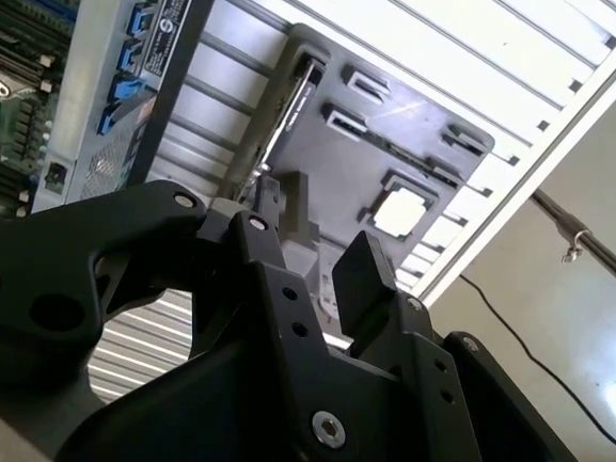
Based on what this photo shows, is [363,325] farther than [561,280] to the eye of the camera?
No

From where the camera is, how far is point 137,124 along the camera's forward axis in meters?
0.340

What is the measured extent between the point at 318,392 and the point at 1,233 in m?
0.059

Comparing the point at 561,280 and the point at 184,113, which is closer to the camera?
the point at 184,113

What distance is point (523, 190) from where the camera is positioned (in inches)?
17.29

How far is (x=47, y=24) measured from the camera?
1.084 ft

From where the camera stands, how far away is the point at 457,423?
7.7cm

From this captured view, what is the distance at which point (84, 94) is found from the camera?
0.217m

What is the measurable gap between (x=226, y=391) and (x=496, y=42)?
0.396 meters

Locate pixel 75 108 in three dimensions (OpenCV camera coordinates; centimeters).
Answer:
(-12.3, -6.5, 22.0)

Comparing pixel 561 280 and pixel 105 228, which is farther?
pixel 561 280

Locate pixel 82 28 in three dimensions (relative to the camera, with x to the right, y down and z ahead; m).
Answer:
(-0.109, -0.098, 0.200)

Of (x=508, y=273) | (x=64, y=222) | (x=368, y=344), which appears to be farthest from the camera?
(x=508, y=273)

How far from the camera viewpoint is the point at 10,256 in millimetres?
66

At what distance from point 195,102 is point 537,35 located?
1.003 ft

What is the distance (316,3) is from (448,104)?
0.487ft

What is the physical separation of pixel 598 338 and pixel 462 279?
2.440 ft

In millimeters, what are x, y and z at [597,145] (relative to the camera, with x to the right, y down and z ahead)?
(878, -260, 1295)

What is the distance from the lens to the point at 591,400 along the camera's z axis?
1952 millimetres

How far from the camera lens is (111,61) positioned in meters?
0.220

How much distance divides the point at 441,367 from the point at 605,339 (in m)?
2.120

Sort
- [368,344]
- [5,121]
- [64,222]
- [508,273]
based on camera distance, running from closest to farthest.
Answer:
[64,222] → [368,344] → [5,121] → [508,273]

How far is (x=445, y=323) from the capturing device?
5.409 feet
